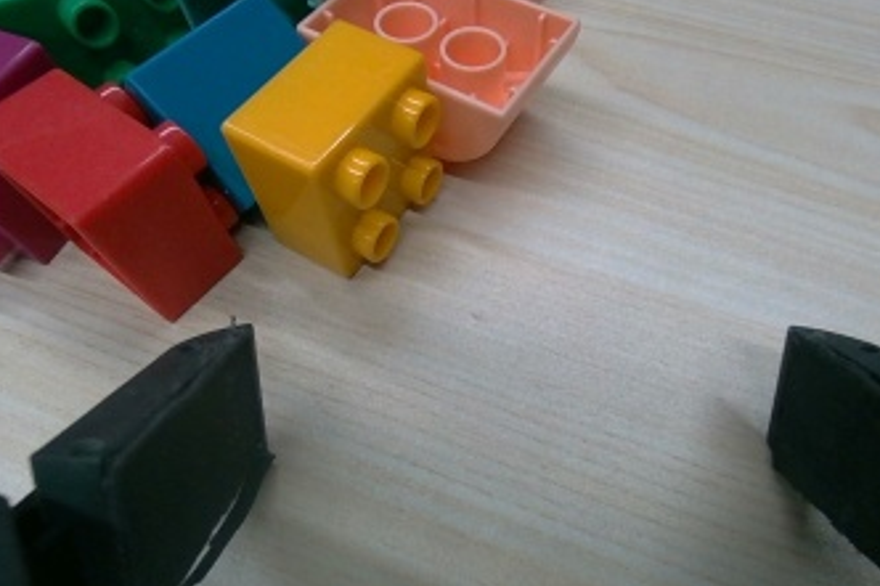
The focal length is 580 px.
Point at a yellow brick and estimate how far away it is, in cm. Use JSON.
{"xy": [337, 147], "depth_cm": 8.9}
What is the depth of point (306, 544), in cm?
9.2
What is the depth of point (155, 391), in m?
0.06
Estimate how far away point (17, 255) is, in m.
0.12
